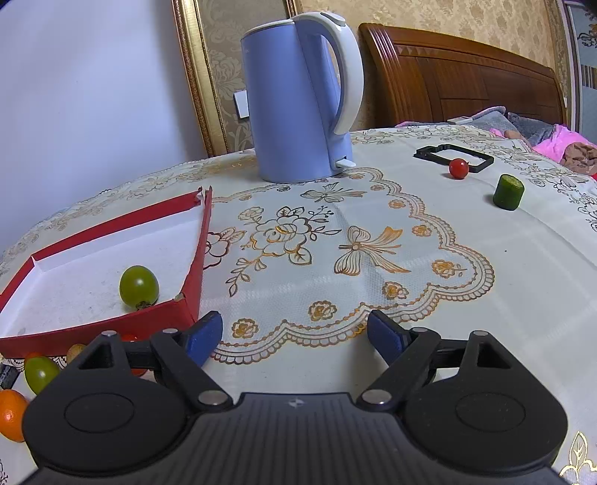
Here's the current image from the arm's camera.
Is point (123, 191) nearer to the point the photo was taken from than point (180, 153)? Yes
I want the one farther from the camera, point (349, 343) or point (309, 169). Point (309, 169) is more distant.
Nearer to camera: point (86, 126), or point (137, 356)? Point (137, 356) is closer.
